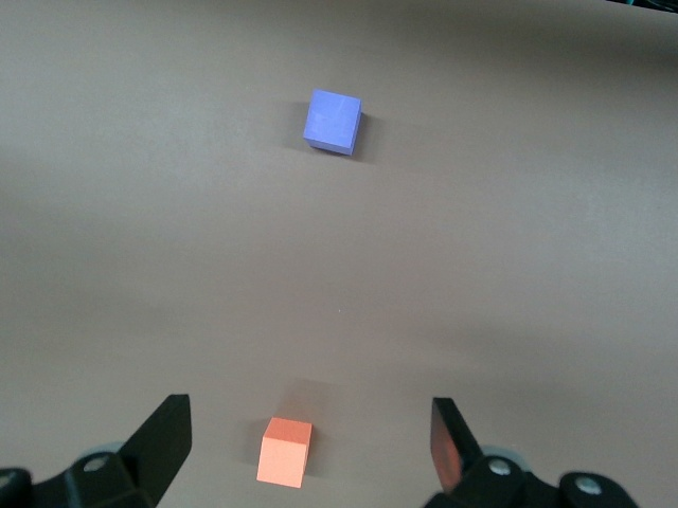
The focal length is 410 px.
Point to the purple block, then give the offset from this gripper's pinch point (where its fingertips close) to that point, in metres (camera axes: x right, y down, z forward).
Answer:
(334, 120), offset (0.002, -0.224, 0.331)

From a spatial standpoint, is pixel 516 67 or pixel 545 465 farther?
pixel 545 465

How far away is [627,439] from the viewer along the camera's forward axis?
58.0 centimetres

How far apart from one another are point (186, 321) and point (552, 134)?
22.42 inches

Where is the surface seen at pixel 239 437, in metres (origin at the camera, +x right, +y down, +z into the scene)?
(-0.151, 0.271, 0.607)

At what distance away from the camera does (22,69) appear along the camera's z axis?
0.567 m

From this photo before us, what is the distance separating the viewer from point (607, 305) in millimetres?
563

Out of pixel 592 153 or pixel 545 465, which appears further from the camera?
pixel 545 465

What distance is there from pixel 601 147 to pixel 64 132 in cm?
74.0

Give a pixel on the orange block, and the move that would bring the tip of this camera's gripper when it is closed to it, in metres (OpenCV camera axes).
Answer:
[285,452], offset (-0.064, 0.203, 0.381)

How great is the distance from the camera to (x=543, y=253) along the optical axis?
56.0cm

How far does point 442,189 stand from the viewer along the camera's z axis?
0.558m

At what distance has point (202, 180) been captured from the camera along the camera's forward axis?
1.872 feet

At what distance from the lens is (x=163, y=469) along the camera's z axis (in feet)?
0.418

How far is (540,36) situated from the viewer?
534mm

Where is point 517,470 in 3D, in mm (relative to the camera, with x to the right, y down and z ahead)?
(45, 55, 103)

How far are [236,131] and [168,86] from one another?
0.370 feet

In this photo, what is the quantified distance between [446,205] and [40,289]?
0.598 metres
